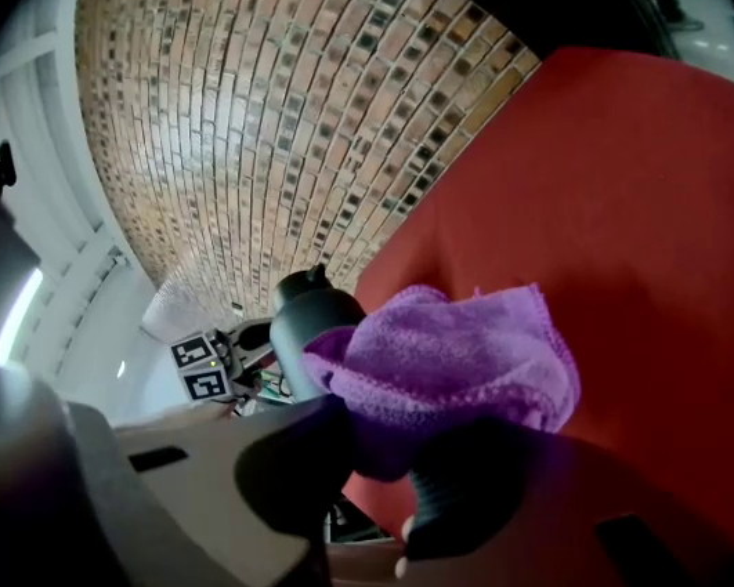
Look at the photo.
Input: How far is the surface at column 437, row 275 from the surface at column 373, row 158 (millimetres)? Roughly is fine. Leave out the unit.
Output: 527
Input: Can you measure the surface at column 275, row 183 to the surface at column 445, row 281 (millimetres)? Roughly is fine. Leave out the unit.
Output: 772
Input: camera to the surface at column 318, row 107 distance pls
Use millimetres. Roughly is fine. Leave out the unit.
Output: 491
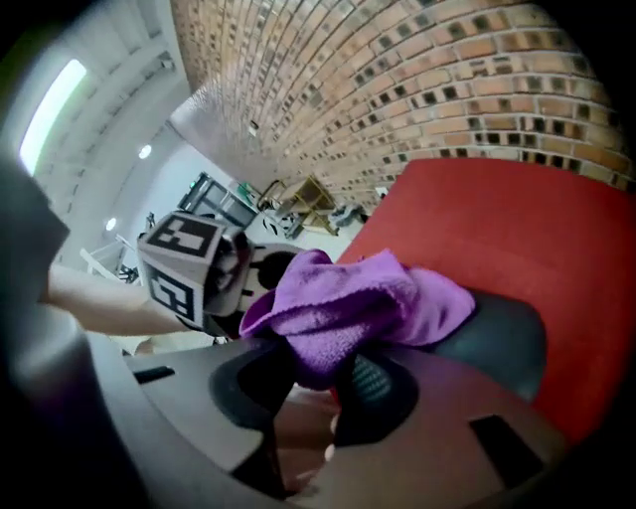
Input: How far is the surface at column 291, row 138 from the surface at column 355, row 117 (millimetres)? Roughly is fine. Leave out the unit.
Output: 677
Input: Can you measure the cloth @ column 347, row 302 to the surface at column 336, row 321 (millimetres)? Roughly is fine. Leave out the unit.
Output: 13
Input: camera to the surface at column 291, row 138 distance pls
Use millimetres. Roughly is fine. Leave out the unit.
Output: 1058
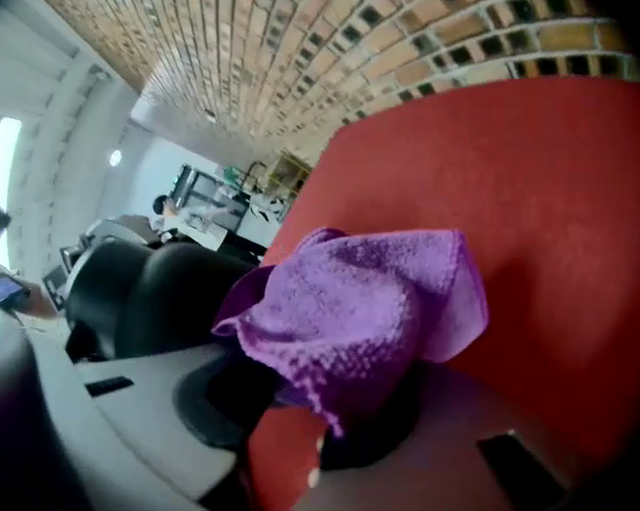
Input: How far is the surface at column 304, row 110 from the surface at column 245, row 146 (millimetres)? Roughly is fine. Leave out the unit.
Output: 1425
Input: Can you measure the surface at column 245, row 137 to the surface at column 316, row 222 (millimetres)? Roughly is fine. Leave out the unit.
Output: 1721
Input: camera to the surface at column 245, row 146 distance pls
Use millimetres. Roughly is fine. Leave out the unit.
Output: 1715
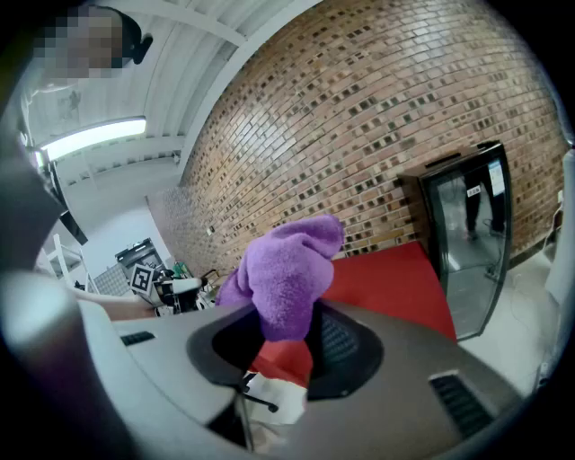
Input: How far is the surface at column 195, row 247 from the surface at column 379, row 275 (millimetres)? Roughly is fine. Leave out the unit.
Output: 3284
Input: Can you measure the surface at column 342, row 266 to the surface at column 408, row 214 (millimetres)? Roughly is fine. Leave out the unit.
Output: 538
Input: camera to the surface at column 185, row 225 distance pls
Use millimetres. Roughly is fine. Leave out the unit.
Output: 2537
